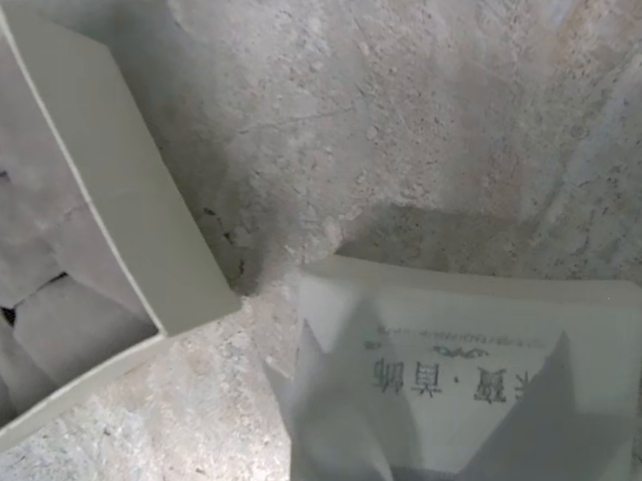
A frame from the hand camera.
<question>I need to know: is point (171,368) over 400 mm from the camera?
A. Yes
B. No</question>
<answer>B.</answer>
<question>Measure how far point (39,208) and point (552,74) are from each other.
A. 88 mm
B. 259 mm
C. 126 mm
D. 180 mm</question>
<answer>C.</answer>
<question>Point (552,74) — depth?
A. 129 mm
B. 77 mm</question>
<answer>A.</answer>
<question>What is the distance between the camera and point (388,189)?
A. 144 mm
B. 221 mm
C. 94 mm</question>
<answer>A.</answer>
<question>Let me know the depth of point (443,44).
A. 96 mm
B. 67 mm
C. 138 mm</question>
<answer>C.</answer>
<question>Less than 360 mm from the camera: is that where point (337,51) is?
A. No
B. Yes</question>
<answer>B.</answer>
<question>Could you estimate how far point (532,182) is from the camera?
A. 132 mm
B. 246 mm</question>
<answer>A.</answer>
